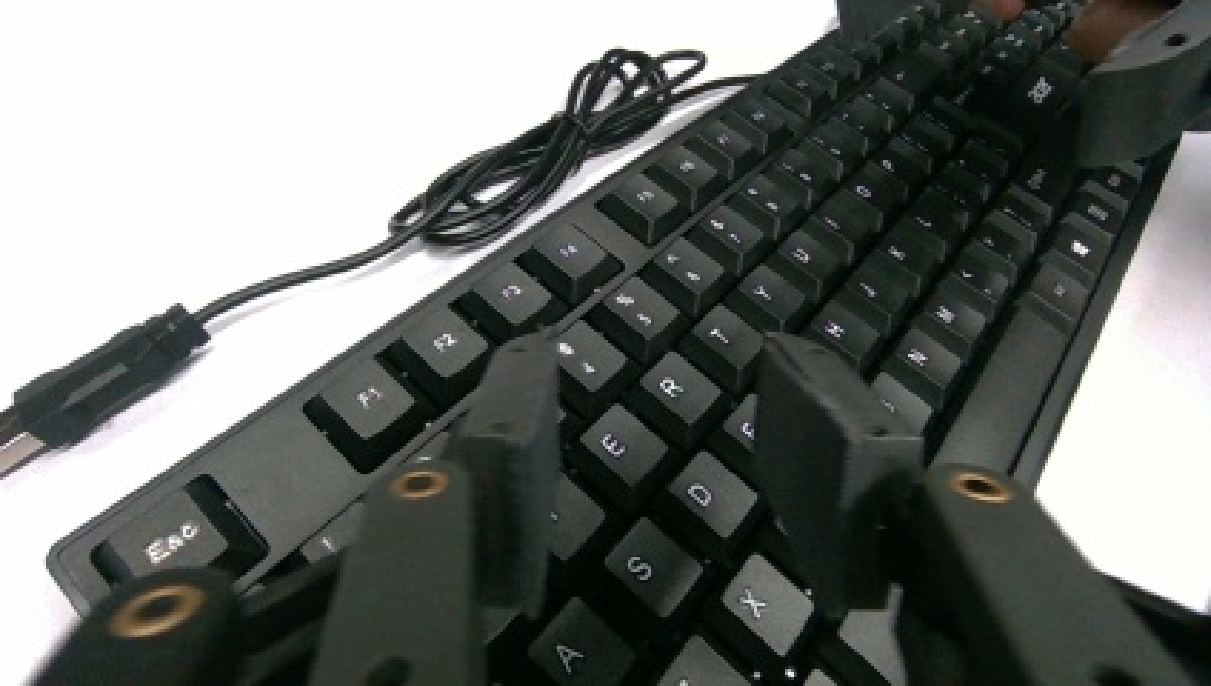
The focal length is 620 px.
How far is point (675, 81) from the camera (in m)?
0.208
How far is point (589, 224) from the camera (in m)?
0.158
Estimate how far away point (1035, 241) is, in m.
0.184
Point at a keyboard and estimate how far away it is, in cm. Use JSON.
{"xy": [869, 212], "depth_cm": 17.7}
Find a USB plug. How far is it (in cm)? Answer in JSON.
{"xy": [78, 393], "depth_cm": 12.3}
